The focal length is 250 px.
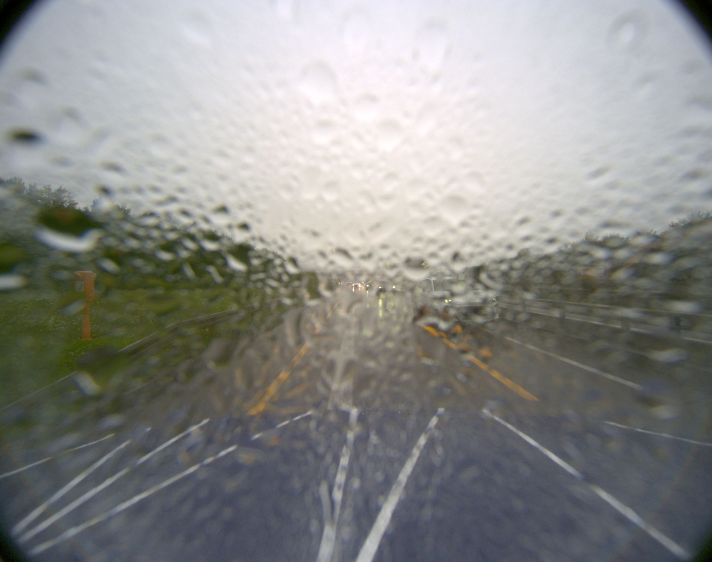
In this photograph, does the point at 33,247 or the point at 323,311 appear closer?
the point at 323,311

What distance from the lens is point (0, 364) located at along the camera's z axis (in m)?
5.75

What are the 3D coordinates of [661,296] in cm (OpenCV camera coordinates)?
(1256, 53, 1031)

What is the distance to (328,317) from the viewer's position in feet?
37.5

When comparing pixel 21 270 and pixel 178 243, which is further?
pixel 178 243

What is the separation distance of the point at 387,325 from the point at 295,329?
131 inches

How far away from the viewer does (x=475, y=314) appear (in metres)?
7.79

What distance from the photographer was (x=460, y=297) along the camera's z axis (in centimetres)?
814

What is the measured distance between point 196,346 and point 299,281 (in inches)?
2644

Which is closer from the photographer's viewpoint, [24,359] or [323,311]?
[24,359]

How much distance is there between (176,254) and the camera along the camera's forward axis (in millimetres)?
40245

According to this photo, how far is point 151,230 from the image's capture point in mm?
40035

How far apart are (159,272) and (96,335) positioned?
1348 inches

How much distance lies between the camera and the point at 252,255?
176 feet

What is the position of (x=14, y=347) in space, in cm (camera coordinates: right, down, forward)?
(-830, 154, 605)

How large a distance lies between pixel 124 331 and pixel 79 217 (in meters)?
39.2

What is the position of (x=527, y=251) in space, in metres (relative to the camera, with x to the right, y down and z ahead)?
(39.72, -7.62, 58.33)

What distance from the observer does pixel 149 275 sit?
35.1 metres

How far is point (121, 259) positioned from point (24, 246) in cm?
957

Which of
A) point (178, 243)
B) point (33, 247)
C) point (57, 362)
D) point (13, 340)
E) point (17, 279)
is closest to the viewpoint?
point (57, 362)

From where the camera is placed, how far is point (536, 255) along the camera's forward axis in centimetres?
5532

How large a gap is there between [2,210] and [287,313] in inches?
1430

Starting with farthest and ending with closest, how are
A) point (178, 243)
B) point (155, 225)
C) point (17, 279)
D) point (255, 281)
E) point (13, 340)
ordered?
point (255, 281)
point (178, 243)
point (155, 225)
point (17, 279)
point (13, 340)
